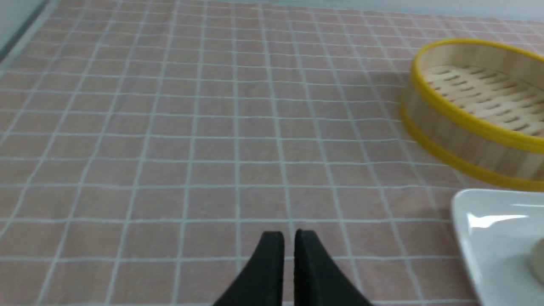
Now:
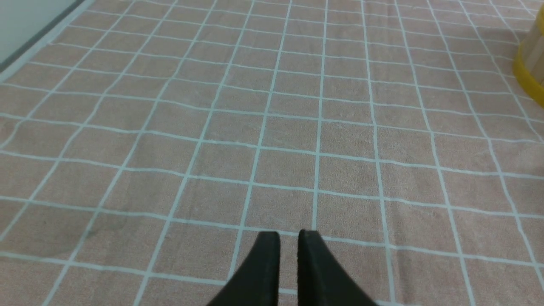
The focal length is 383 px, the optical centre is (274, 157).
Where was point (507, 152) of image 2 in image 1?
[396, 198]
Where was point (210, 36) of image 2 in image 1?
[123, 107]
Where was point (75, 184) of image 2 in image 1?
out of view
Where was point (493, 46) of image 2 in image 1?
[382, 91]
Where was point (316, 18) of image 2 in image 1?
[226, 76]
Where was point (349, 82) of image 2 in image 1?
[260, 144]
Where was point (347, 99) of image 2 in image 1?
[259, 163]
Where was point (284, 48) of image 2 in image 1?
[198, 113]
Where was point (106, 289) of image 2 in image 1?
out of view
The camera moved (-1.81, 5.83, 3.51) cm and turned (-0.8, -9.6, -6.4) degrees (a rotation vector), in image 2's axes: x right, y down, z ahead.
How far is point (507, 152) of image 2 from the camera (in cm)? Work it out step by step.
Match in image 1: (396, 198)
Lens distortion: small
Corrected for the turn = (396, 198) rotated by (0.8, 9.6, 6.4) degrees = (465, 213)
Disparity in y = 213 - 152 = 61 px
Pixels from centre = 213 - 157 = 56 px
Depth = (focal length * move down - pixels from centre * move ahead) / disparity = (383 * 5.83 - 56 * 3.51) / 61 = (2232.89 - 196.56) / 61 = 2036.33 / 61 = 33.4 cm
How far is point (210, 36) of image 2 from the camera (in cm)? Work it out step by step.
Match in image 1: (123, 107)
Lens distortion: small
Corrected for the turn = (123, 107) rotated by (0.8, 9.6, 6.4) degrees = (199, 92)
Disparity in y = 92 - 36 = 56 px
Pixels from centre = 92 - 157 = -65 px
Depth = (focal length * move down - pixels from centre * move ahead) / disparity = (383 * 5.83 - (-65) * 3.51) / 56 = (2232.89 - (-228.15)) / 56 = 2461.04 / 56 = 43.9 cm
